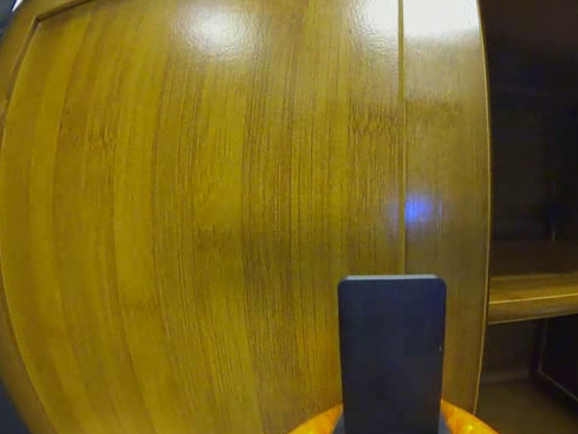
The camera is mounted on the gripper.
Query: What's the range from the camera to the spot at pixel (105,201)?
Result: 15.4 centimetres from the camera.
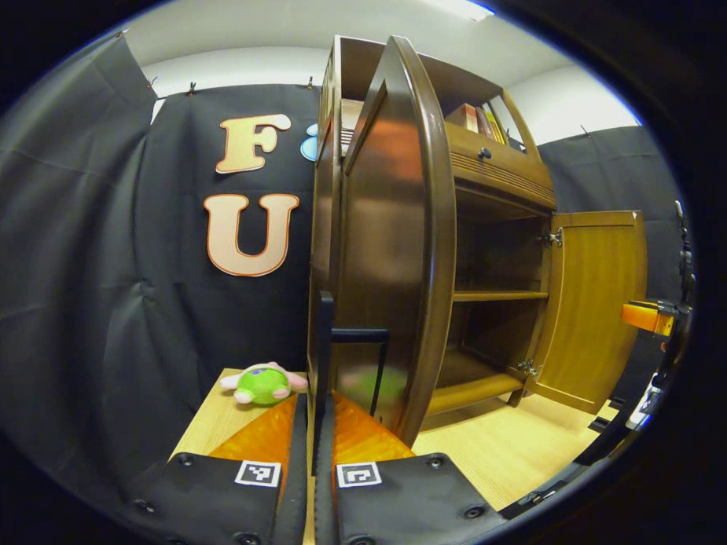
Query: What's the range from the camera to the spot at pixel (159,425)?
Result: 19.3 centimetres from the camera.
